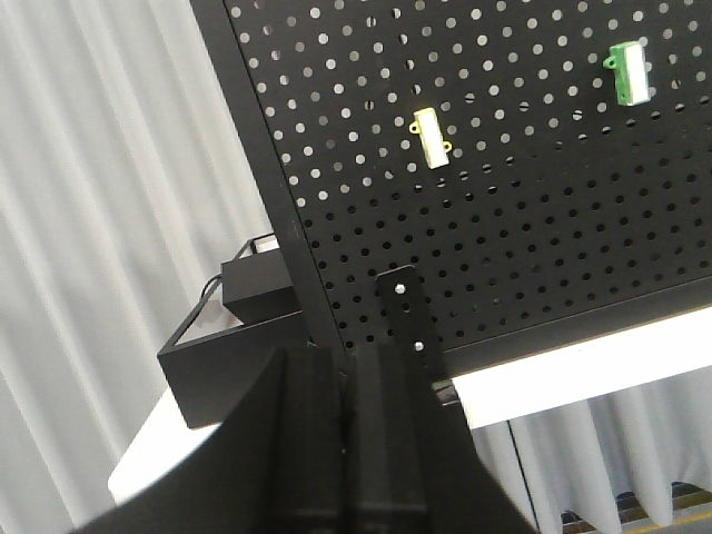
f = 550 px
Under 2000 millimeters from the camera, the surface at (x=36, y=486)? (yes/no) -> Yes.
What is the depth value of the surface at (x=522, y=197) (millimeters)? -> 374 millimeters.
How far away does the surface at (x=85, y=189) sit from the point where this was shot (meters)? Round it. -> 1.10 meters.
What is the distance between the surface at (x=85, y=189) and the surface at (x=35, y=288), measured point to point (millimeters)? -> 246 millimeters.
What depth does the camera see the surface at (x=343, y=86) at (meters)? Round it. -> 0.36 meters.
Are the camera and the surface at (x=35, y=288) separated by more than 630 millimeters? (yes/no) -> Yes.
